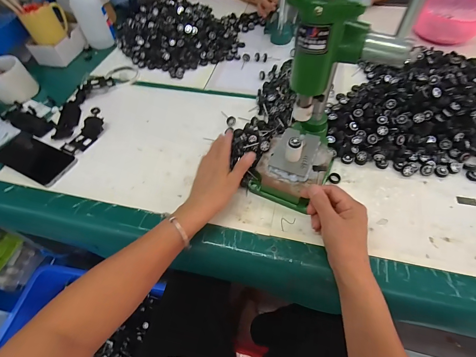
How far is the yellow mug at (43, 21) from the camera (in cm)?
67.6
